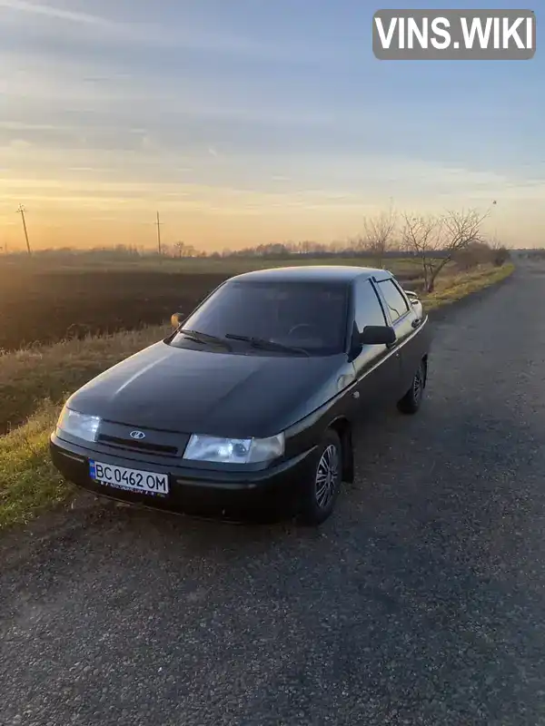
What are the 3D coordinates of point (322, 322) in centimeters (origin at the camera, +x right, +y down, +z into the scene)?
(39, -32, 421)

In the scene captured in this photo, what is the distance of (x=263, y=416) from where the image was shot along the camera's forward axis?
10.00ft

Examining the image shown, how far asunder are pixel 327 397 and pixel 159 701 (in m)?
1.93

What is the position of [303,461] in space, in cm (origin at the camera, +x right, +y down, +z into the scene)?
(19, 58, 317)

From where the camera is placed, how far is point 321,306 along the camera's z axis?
4340 millimetres

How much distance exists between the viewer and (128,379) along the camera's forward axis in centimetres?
358

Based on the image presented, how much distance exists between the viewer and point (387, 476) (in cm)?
429

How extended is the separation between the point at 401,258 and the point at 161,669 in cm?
2547

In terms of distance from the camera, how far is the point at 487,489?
4.08 metres

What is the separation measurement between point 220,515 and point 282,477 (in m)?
0.40

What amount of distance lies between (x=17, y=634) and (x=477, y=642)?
7.07 feet

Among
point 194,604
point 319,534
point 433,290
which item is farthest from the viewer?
point 433,290

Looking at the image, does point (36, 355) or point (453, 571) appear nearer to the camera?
point (453, 571)

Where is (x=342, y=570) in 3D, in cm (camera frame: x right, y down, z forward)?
(40, 117, 303)

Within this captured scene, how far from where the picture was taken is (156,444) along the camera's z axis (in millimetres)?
3004

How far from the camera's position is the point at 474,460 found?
15.2 ft

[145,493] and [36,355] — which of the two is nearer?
[145,493]

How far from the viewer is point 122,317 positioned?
23.3 metres

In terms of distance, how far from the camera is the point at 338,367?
3.76 meters

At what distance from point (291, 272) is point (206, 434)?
2.40 m

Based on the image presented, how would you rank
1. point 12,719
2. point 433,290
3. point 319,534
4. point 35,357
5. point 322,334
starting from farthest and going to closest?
point 433,290 → point 35,357 → point 322,334 → point 319,534 → point 12,719

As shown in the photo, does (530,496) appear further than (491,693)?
Yes

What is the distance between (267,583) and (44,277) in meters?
50.8
